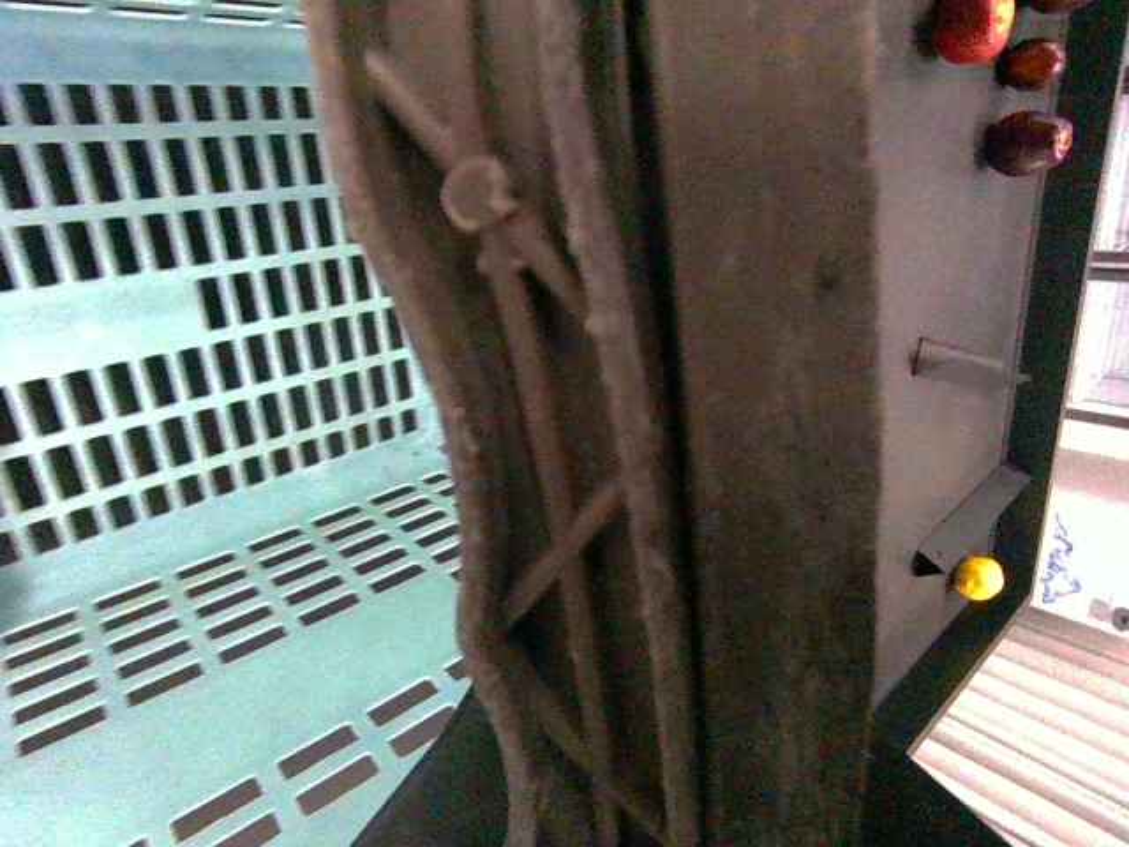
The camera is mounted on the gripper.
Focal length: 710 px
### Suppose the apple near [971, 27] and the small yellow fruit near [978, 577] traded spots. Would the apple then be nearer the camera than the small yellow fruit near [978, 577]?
no

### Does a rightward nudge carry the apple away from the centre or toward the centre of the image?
away from the centre

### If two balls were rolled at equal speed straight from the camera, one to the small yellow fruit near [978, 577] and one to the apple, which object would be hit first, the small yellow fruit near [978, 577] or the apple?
the apple

